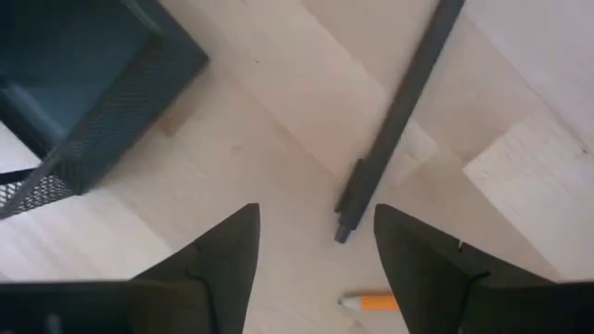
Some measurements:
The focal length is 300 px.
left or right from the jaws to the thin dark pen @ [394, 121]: Right
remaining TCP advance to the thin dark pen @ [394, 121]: 46 millimetres
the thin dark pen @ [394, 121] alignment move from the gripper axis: Right: 36 millimetres; up: 26 millimetres
